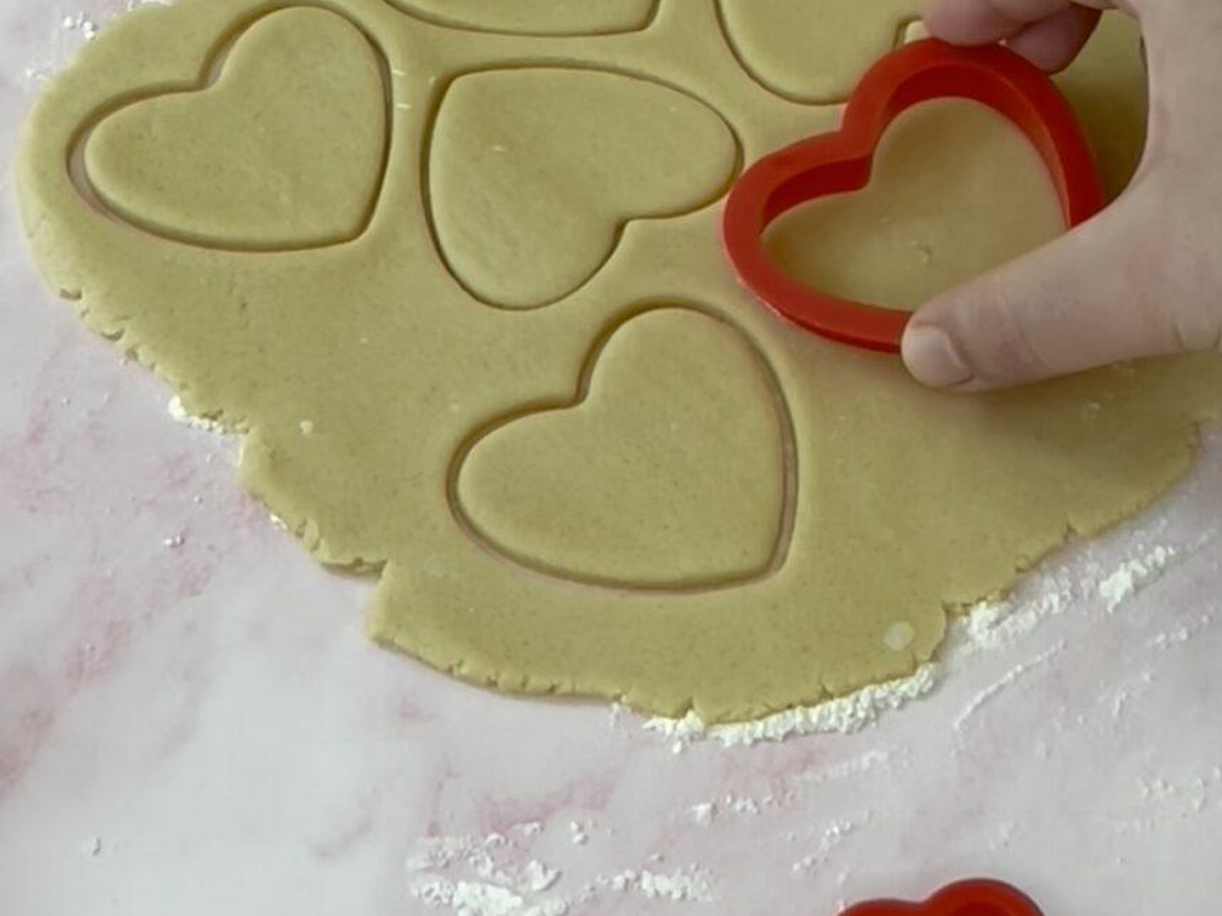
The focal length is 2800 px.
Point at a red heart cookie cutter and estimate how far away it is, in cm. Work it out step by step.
Location: (855, 170)
Opposite edges: (735, 269), (1047, 77)
Size in the image = sqrt((1047 - 735)**2 + (269 - 77)**2) = 366 px
Physical size ~ 7.7 cm
Depth = focal length * physical size / size in the image = 2800 * 7.7 / 366 = 58.9 cm
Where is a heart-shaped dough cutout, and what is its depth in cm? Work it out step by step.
Location: (645, 463)
Opposite edges: (465, 522), (788, 416)
Size in the image = sqrt((788 - 465)**2 + (522 - 416)**2) = 340 px
Physical size ~ 6.8 cm
Depth = focal length * physical size / size in the image = 2800 * 6.8 / 340 = 56.0 cm
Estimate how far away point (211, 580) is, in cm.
56.1
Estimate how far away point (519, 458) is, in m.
0.56
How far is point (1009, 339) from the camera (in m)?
0.55
